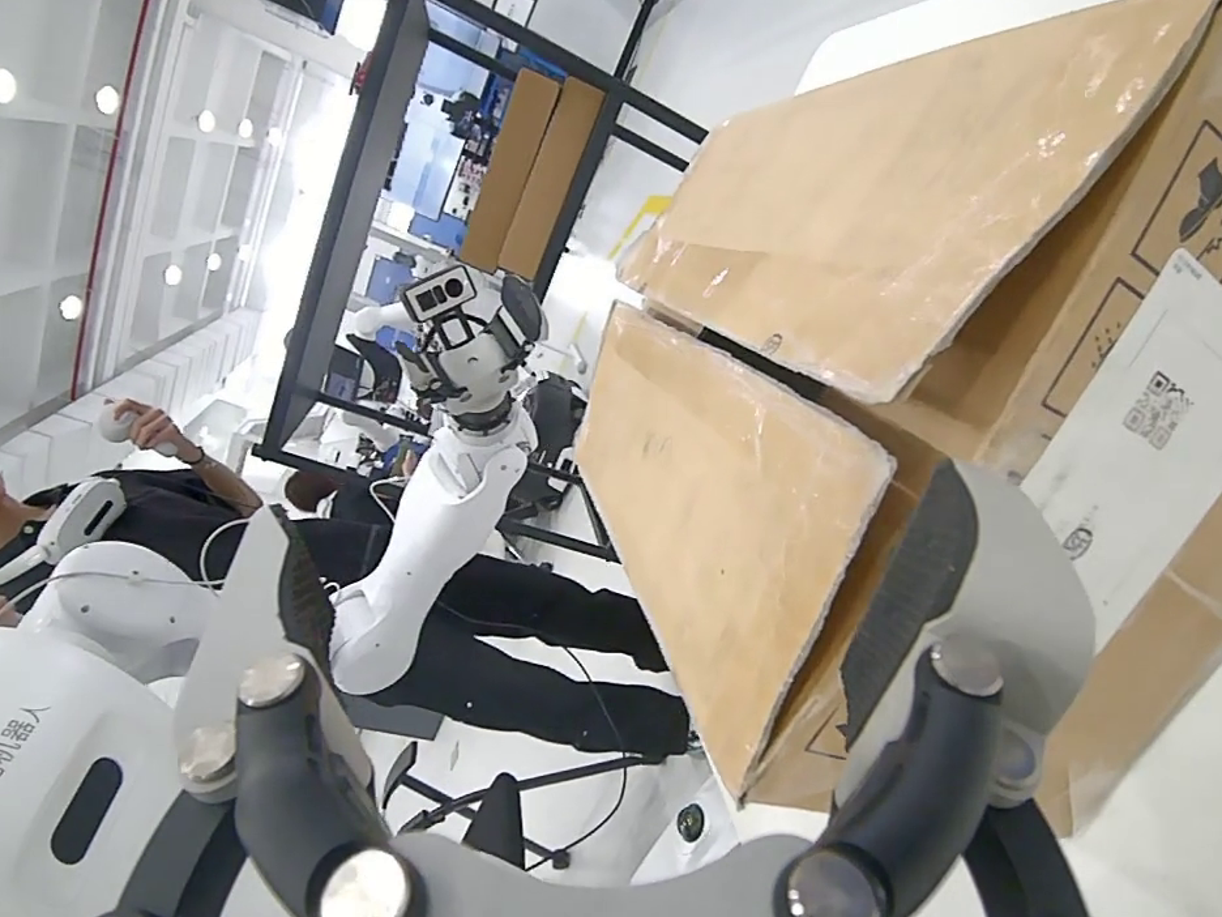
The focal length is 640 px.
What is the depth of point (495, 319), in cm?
56.4
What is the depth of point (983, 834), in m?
0.079
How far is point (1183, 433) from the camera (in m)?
0.176
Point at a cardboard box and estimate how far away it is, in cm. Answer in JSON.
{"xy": [1097, 256], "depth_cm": 14.9}
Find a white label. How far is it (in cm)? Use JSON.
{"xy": [1196, 376], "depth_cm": 17.0}
